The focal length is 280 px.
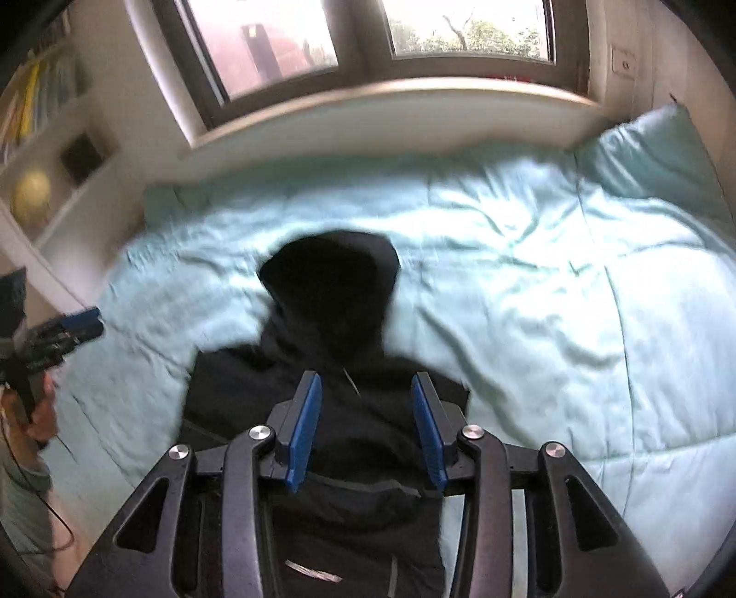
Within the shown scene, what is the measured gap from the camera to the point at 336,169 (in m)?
0.698

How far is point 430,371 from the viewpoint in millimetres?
401

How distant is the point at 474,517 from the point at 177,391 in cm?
60.9

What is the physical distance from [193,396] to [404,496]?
15.71 inches

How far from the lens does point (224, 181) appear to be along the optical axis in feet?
2.683

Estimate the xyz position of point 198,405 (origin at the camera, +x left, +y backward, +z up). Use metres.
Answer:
(0.298, -0.427, -0.174)

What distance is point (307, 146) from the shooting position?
702 millimetres

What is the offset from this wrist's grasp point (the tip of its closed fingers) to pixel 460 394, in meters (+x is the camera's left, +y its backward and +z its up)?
(-0.128, -0.229, -0.080)

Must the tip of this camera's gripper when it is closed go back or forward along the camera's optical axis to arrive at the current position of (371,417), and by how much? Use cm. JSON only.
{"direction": "forward", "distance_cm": 24.2}

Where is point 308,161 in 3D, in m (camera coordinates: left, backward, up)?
(0.163, -0.732, 0.425)

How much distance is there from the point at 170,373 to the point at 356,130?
73.6 cm

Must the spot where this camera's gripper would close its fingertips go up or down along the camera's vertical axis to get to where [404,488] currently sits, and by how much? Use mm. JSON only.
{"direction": "down", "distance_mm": 190}

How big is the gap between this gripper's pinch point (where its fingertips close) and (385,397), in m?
0.273

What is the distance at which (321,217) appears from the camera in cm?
64.2

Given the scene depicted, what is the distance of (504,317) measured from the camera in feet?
1.362

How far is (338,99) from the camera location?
22.12 inches

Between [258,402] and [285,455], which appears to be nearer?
[285,455]

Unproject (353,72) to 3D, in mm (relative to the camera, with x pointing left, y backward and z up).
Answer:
(32, -583, 647)

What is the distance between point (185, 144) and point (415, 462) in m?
1.092

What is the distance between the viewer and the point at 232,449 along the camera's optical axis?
0.067 meters

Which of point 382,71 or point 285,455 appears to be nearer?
point 285,455

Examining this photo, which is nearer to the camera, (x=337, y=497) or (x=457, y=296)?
(x=337, y=497)

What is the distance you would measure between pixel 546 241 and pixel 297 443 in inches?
22.06

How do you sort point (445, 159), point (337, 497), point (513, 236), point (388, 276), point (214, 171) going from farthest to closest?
point (214, 171) → point (445, 159) → point (513, 236) → point (388, 276) → point (337, 497)

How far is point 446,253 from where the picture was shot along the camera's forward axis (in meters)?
0.507

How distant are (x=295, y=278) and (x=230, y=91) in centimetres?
76.8

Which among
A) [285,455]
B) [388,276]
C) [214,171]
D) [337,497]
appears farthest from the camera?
[214,171]
